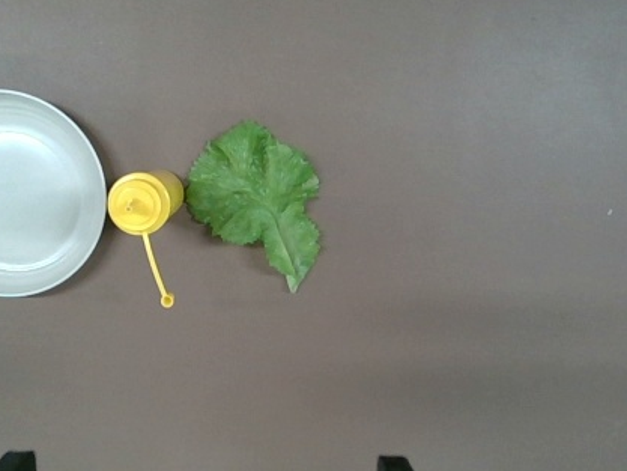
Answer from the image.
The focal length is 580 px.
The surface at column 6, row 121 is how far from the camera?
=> about 53.3 cm
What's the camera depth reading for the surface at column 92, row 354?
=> about 58.5 cm
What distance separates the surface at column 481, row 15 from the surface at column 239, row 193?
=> about 28.8 cm
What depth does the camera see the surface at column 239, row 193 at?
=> about 56.8 cm
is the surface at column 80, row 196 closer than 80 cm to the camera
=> yes
